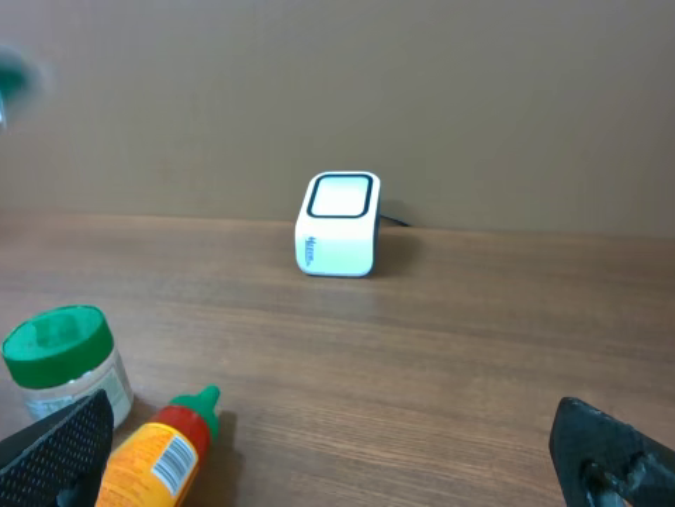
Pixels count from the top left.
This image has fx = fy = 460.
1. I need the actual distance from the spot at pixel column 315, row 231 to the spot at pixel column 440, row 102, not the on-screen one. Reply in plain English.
Straight line: 0.224 m.
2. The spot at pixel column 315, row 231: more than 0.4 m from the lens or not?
yes
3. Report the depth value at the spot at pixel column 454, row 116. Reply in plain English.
0.560 m.
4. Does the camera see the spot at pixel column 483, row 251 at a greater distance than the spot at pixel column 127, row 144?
no
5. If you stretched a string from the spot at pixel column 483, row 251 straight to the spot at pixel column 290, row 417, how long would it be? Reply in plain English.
0.332 m
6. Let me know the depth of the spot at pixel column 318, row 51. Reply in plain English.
Roughly 0.566 m from the viewpoint.
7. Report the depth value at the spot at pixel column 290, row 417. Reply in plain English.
The spot at pixel column 290, row 417 sits about 0.338 m away.
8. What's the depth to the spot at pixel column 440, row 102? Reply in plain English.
I'd estimate 0.557 m.
